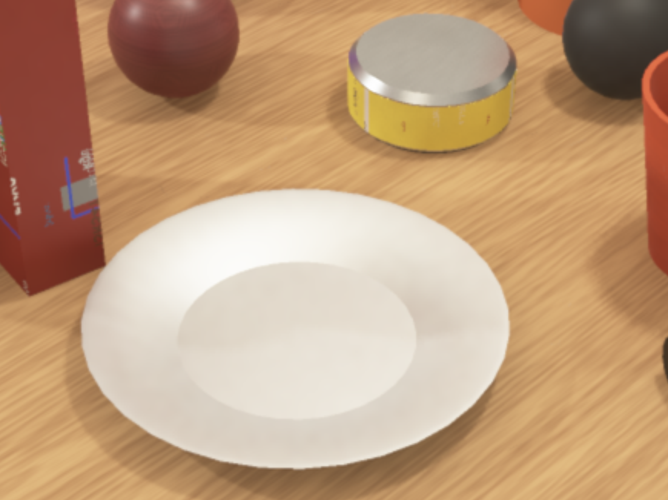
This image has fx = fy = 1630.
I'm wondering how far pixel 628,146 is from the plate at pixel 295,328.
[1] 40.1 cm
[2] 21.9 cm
2
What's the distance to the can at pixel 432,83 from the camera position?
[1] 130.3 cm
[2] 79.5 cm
2
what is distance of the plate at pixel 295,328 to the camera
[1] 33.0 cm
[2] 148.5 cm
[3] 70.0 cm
3
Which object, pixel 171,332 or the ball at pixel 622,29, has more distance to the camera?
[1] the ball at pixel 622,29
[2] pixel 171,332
1
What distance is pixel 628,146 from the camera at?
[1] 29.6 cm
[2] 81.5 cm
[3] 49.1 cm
2
